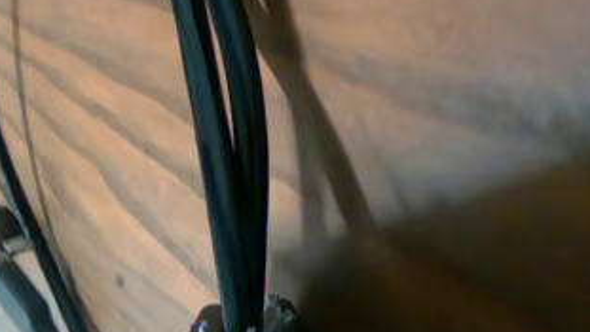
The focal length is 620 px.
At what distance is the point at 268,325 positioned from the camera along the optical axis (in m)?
0.087

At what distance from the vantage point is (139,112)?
0.120m

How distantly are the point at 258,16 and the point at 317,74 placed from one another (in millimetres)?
14

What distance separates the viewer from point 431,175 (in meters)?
0.070

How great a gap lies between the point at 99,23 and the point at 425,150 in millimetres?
83

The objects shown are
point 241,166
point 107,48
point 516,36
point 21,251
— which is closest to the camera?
point 516,36

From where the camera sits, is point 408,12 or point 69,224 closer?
point 408,12

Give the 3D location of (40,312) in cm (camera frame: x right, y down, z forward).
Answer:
(-8.0, 4.6, 18.8)

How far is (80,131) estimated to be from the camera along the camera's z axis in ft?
0.475

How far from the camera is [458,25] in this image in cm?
6.3

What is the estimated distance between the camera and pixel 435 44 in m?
0.066

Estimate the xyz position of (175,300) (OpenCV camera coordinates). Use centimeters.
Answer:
(-2.5, 2.8, 12.6)

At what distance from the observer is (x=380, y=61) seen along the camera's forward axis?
0.234 ft

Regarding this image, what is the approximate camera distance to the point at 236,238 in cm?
8.5

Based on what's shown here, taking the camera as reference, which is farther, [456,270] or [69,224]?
[69,224]

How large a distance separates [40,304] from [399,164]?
0.155m

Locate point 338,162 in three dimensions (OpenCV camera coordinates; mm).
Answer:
(5, -1, 80)

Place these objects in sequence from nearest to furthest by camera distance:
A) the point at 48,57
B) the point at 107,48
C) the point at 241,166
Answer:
the point at 241,166 → the point at 107,48 → the point at 48,57

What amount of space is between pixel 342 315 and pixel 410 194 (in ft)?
0.076

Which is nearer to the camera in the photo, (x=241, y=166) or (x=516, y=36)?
(x=516, y=36)

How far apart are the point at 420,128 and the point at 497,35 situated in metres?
0.014

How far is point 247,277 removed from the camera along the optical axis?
0.278 ft
